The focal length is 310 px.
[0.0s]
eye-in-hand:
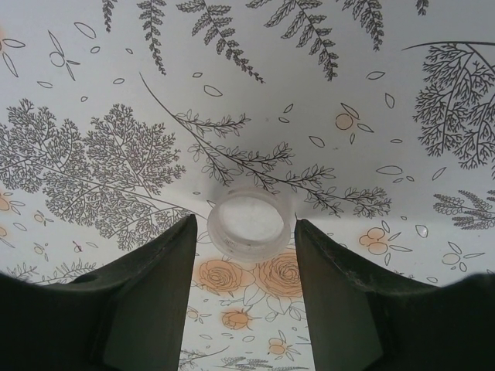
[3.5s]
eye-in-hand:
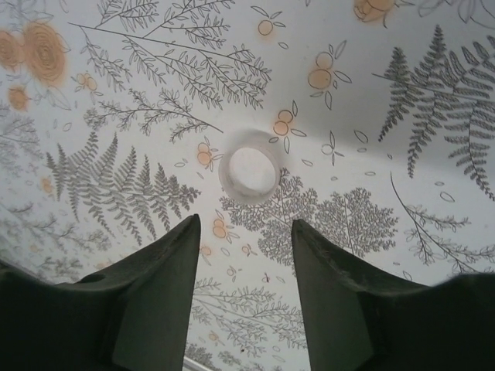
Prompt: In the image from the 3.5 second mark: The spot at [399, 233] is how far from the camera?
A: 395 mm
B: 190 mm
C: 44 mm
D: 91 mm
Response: B

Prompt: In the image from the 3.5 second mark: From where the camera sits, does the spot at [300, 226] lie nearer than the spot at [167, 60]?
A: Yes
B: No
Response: A

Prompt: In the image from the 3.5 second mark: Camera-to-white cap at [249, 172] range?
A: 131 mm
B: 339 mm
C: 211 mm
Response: C

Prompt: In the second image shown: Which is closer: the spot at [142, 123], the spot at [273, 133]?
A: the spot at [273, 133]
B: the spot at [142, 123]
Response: A

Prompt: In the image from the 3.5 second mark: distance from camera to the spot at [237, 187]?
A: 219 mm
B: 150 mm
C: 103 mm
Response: A

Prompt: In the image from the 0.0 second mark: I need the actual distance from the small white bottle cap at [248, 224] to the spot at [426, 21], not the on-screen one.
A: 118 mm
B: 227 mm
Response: A

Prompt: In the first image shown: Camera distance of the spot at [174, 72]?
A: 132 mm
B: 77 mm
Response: A

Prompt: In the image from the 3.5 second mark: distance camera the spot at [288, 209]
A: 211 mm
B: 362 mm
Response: A

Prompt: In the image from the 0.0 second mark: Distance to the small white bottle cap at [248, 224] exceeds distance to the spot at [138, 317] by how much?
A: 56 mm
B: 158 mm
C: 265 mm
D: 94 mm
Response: D

